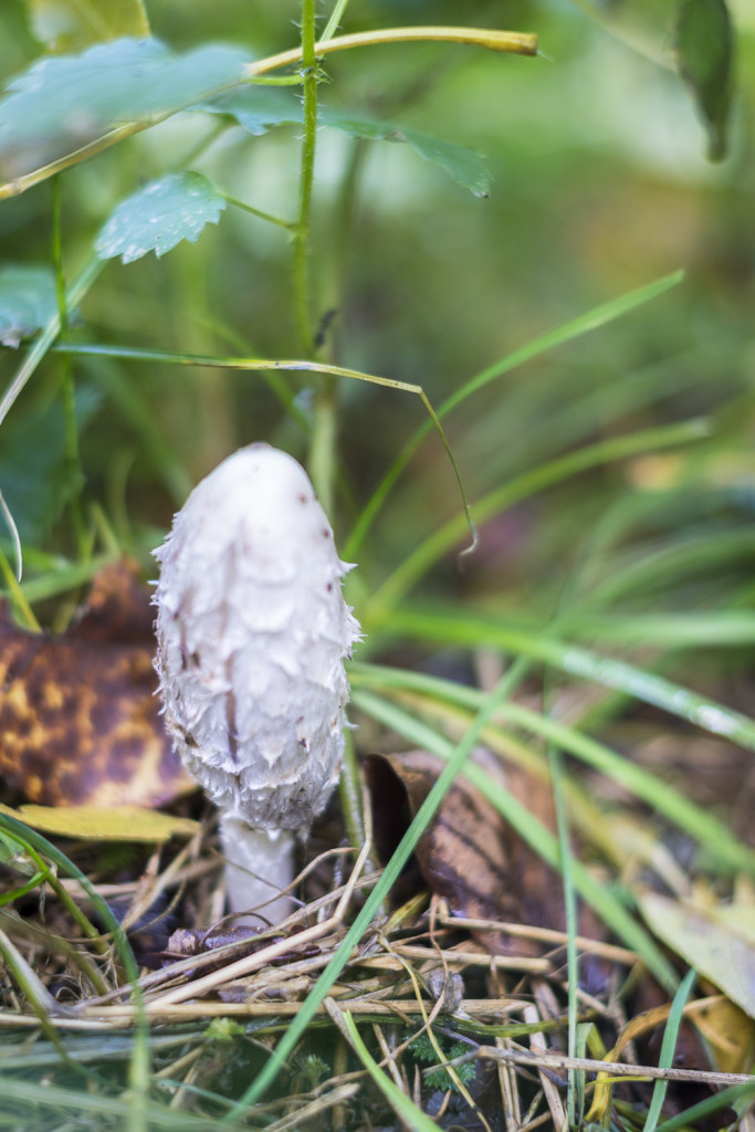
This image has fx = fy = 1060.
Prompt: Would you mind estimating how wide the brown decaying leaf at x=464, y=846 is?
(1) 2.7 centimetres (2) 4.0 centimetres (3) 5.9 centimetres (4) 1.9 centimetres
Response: (2)

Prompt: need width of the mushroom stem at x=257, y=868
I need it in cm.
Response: 1.8 centimetres

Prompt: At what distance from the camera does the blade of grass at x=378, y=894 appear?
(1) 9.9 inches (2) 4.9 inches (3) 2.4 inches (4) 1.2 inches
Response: (1)

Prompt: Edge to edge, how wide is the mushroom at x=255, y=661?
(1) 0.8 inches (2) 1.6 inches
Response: (2)

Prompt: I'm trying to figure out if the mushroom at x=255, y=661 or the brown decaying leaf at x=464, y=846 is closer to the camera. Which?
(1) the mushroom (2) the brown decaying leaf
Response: (1)

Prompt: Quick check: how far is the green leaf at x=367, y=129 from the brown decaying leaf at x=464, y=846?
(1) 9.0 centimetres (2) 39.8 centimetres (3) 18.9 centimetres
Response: (3)

